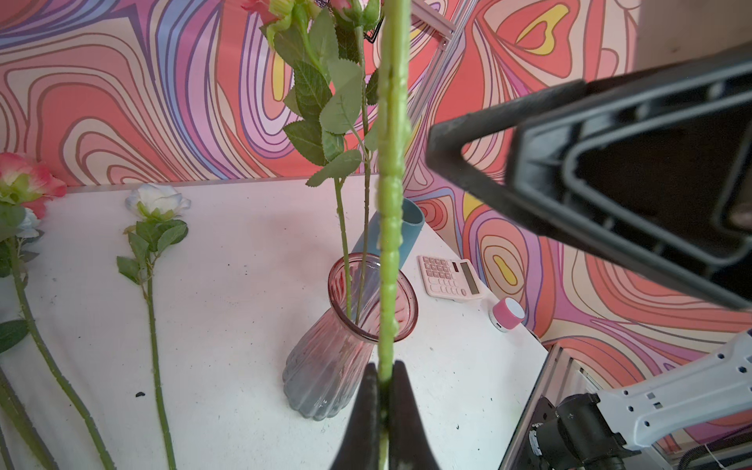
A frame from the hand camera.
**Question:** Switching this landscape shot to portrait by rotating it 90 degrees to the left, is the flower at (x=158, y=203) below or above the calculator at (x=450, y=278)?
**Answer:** Below.

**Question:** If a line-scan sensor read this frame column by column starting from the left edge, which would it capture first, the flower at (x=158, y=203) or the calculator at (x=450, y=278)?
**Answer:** The flower.

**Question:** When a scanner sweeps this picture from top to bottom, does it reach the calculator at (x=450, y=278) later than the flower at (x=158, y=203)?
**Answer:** Yes.

